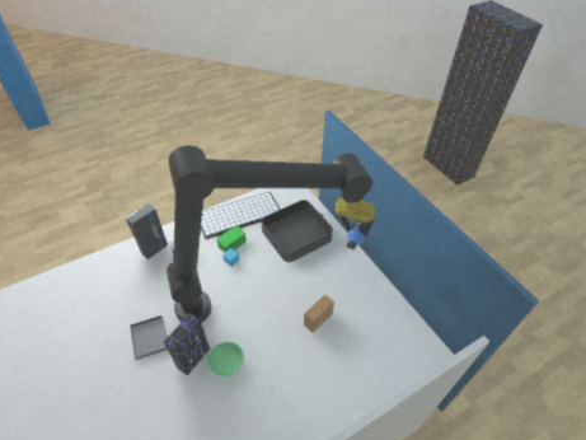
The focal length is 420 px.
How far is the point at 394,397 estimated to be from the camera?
972 mm

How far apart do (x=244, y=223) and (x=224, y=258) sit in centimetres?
17.7

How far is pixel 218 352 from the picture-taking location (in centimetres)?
120.6

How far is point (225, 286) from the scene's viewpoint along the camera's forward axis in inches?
53.83

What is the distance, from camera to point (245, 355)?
1211 mm

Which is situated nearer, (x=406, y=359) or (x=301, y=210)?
(x=406, y=359)

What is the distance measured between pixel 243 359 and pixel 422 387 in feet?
1.600

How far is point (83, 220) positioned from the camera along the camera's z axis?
2.368 meters

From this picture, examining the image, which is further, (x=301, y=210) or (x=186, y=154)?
(x=301, y=210)

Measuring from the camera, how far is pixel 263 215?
155.5 cm

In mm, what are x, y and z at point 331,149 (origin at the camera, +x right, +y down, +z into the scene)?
(152, -279, 1667)

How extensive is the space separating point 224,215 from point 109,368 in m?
0.628

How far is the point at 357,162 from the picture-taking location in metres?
1.098

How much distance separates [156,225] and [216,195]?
1.134 metres

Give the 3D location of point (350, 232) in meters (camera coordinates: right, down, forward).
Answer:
(0.177, 0.037, 1.287)

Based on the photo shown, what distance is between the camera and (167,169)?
104.54 inches

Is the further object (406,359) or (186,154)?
(406,359)
